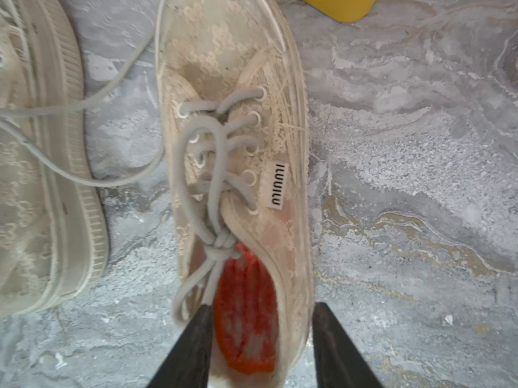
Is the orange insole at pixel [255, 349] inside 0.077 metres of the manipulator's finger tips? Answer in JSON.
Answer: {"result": true}
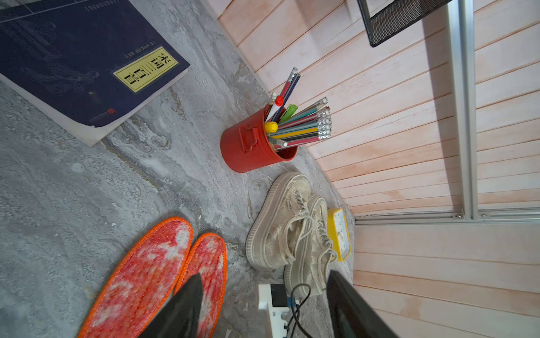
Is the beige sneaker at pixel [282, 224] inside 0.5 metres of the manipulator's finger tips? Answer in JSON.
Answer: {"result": true}
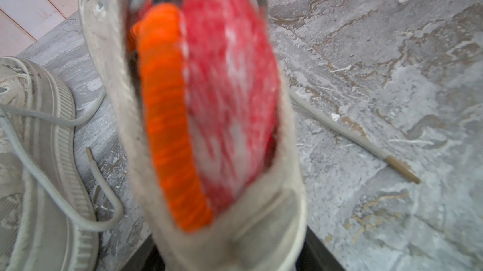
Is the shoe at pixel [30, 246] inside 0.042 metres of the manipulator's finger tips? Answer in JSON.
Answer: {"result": false}
